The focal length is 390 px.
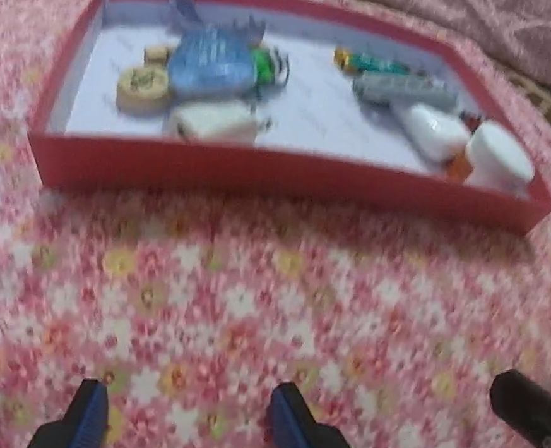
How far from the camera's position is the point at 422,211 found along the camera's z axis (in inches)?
7.38

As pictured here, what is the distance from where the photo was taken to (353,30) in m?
0.28

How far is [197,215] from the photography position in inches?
6.09

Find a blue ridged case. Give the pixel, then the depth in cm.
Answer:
(212, 64), 16.1 cm

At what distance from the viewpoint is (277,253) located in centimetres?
15.5

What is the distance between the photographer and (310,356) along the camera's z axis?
13.5 centimetres

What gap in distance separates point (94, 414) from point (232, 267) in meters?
0.07

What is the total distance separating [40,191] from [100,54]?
113mm

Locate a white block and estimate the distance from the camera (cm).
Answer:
(212, 124), 15.0 cm

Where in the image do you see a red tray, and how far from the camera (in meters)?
(266, 175), 0.153 meters

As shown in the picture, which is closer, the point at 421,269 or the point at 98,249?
the point at 98,249

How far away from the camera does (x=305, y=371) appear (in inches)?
5.17

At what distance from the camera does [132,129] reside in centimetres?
17.2

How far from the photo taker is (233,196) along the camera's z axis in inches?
6.47

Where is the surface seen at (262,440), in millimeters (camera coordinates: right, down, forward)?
(-2, 71, 114)

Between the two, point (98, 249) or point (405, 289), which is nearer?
point (98, 249)

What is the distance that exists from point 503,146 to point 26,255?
0.762 feet

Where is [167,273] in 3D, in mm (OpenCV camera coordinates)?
(-40, 18, 137)

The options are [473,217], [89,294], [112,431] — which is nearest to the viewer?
[112,431]

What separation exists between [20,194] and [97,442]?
113 millimetres

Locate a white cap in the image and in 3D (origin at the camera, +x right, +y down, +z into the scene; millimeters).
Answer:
[499, 156], at (117, -39, 174)
